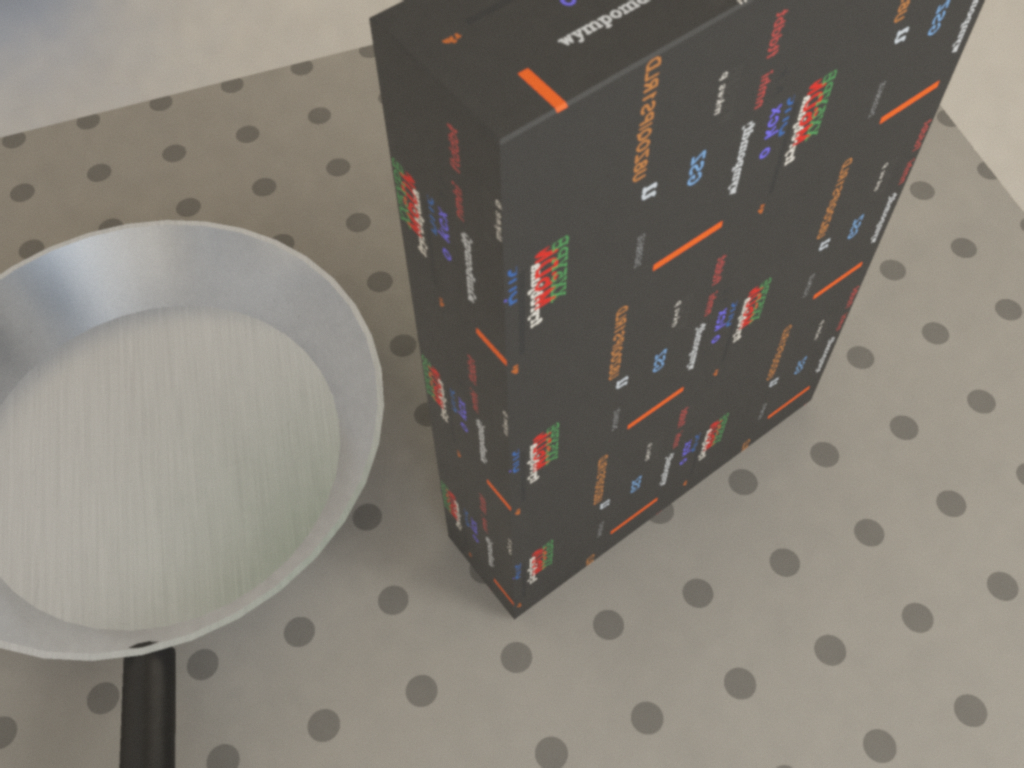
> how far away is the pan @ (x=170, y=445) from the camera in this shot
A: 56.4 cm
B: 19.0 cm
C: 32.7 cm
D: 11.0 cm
A
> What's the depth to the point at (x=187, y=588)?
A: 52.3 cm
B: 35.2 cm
A
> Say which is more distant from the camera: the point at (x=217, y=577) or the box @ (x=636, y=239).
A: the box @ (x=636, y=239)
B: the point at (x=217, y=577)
B
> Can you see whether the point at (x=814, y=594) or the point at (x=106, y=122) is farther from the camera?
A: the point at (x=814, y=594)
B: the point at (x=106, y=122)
B
